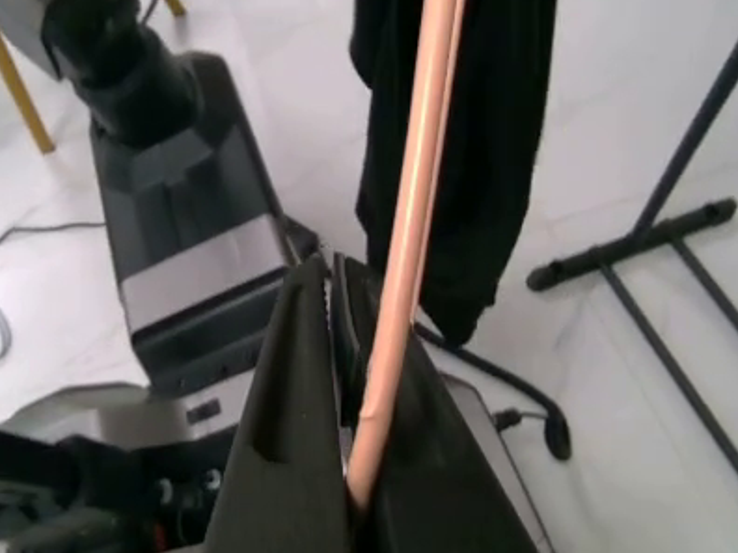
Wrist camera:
* **camera depth of point (697, 168):** 127.3 centimeters
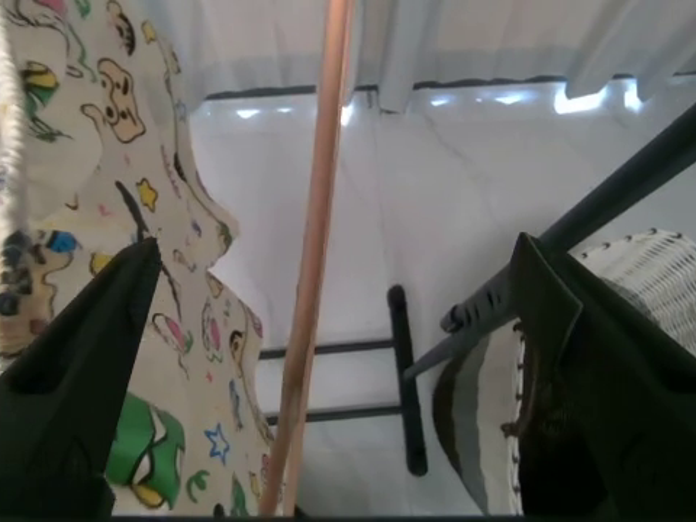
* **camera depth of point (267, 377):** 102.3 centimeters
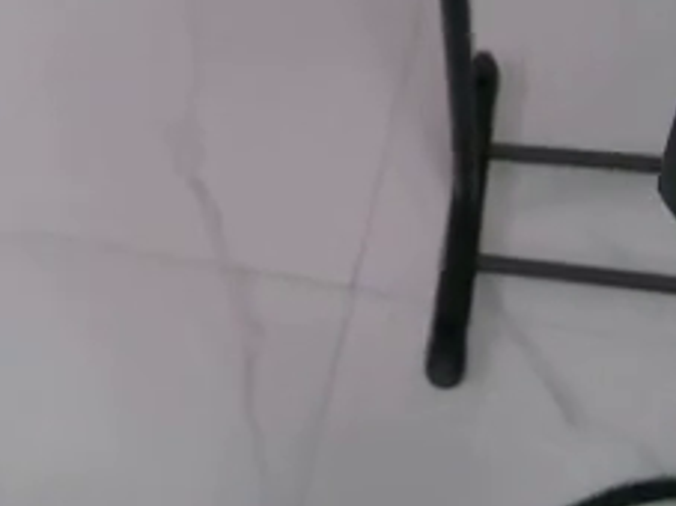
* **camera depth of point (332, 191):** 110.3 centimeters
